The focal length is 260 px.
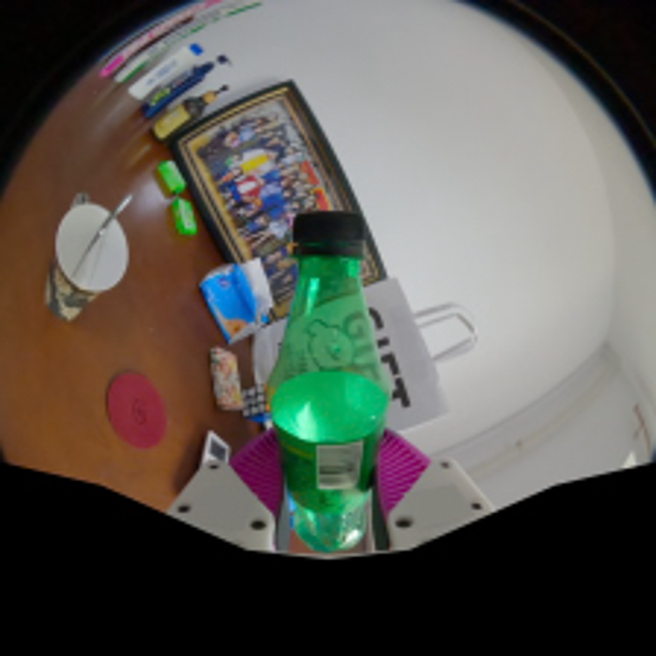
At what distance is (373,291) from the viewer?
1.768ft

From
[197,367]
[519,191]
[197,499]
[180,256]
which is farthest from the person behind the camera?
[519,191]

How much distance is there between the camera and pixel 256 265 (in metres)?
0.46

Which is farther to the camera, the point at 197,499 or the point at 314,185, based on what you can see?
the point at 314,185

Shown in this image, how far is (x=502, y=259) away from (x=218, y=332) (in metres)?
0.84

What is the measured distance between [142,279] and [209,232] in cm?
29.5

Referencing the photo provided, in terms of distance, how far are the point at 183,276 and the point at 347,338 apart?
0.43m

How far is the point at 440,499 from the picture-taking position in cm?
7.2

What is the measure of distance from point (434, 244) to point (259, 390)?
598mm

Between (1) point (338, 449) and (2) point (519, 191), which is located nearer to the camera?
(1) point (338, 449)

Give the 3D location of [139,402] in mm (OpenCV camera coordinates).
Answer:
(-223, 89, 229)

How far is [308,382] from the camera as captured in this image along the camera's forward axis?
0.09 meters

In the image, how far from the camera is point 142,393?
0.783 ft

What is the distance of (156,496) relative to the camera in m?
0.18

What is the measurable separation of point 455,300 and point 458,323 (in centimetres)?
8.8

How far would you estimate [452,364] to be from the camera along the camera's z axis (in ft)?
2.81

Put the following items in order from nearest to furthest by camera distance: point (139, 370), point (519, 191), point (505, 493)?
point (139, 370) < point (519, 191) < point (505, 493)

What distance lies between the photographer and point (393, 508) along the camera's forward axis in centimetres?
7.2

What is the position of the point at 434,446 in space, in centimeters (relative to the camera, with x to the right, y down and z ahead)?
(52.9, 59.5, 109.7)

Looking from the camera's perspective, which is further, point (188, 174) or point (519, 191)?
point (519, 191)

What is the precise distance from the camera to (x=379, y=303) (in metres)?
0.52

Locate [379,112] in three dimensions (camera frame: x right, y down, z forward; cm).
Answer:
(13.4, -56.7, 48.3)

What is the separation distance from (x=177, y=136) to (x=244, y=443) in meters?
0.71
